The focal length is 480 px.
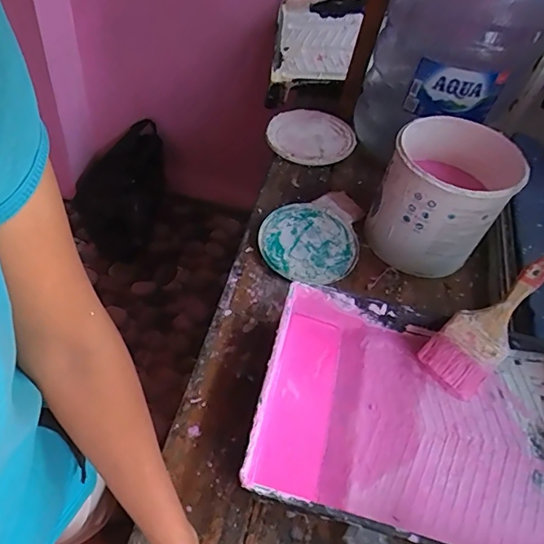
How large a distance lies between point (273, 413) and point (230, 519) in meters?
0.131

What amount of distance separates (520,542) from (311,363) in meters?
0.282

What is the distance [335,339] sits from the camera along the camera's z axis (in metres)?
0.680

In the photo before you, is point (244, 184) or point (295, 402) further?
point (244, 184)

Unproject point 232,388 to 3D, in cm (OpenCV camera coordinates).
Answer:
(-5.6, 15.4, 64.0)

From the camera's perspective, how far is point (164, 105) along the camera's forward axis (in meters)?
1.561

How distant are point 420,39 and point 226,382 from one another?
25.23 inches

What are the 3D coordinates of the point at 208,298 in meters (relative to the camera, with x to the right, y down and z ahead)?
(-0.214, 0.087, 1.559)

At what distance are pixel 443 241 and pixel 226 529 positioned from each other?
0.492m

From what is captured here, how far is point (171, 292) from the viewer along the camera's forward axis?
157.2cm

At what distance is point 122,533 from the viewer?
1.068 meters

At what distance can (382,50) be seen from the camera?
86.5 cm

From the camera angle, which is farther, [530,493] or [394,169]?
[394,169]

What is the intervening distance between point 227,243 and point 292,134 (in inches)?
30.61

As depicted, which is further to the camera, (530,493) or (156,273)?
(156,273)

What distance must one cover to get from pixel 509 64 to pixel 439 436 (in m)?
0.552

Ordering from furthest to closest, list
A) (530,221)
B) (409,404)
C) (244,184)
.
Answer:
1. (244,184)
2. (530,221)
3. (409,404)

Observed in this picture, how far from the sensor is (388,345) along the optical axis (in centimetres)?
66.6

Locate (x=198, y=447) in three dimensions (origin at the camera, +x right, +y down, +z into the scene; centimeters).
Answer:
(-9.1, 21.3, 58.3)

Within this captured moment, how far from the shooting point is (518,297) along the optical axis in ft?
2.127

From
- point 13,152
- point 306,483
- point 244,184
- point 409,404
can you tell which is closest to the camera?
point 13,152

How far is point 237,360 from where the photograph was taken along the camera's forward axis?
0.659m

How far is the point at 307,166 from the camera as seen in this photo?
95.3cm
